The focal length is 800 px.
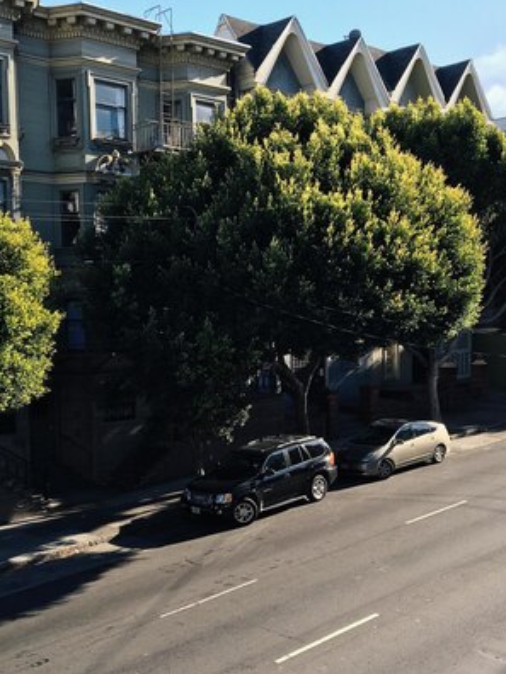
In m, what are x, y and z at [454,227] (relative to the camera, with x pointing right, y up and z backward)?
(5.68, 3.09, -22.92)

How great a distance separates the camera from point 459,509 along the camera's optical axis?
19.4 metres

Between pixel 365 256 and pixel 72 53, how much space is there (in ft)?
40.8

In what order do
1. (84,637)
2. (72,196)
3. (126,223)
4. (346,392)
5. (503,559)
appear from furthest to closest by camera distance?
1. (346,392)
2. (72,196)
3. (126,223)
4. (503,559)
5. (84,637)

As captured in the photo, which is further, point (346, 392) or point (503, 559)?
point (346, 392)

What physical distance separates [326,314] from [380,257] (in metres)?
1.96

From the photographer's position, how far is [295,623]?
12.4 m

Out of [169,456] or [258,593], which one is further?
[169,456]

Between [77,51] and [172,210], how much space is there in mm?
8328

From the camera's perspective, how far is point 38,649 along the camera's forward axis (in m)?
12.3

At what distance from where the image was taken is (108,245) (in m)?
21.6

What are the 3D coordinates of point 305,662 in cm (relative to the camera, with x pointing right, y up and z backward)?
(73, -453, -1088)

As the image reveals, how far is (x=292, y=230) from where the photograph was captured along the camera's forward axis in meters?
19.7

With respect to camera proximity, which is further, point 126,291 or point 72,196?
point 72,196

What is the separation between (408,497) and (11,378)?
1089 centimetres

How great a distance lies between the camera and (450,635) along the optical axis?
38.0 feet

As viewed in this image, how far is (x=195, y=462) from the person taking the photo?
2420 cm

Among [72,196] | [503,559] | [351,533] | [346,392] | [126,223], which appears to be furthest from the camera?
[346,392]

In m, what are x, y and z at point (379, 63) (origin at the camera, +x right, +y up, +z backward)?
(5.89, 12.77, -38.34)

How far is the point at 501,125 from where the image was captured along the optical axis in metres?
53.3

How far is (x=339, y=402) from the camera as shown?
36.2 meters

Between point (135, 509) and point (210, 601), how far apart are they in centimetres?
917

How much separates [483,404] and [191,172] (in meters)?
23.4
